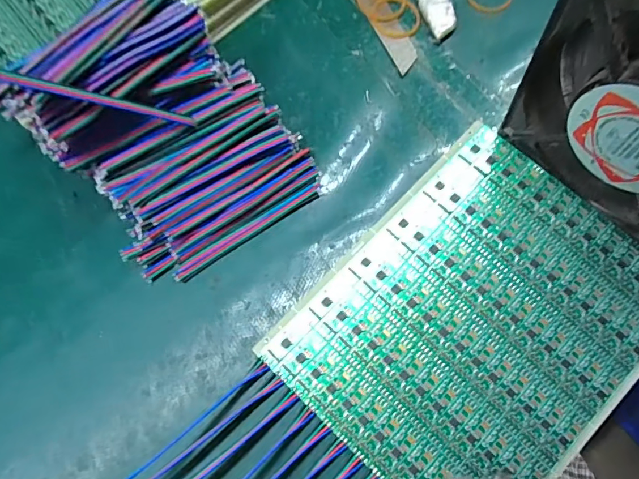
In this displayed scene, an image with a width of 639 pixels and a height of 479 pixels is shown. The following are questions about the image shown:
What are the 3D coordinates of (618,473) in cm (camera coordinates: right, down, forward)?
(60.5, 47.1, 75.6)

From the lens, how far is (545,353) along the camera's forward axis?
21.8cm

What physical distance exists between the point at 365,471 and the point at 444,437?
0.149 ft

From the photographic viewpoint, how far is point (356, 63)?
296 mm

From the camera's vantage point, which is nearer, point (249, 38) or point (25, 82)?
point (25, 82)

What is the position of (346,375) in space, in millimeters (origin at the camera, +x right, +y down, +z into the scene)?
(16, 75, 232)

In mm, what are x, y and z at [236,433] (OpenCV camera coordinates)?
(-43, 106, 231)

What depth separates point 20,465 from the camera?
0.247 m

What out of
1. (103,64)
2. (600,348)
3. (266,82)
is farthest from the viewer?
(266,82)

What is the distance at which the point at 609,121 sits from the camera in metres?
0.191

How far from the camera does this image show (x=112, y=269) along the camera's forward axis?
0.276 m

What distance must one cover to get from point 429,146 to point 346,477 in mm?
197

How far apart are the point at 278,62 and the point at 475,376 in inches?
9.21

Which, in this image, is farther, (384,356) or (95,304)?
(95,304)

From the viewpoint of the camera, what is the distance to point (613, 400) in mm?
205

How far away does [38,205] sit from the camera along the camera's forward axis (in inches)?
11.58

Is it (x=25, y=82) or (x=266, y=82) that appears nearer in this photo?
(x=25, y=82)

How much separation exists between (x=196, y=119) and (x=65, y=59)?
0.204ft

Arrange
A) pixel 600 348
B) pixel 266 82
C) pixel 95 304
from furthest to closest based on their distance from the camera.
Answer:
pixel 266 82 > pixel 95 304 > pixel 600 348

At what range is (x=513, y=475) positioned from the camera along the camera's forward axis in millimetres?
202

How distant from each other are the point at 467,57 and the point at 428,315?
0.568ft

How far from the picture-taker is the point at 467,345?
8.92 inches

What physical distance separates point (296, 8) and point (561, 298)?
256 mm
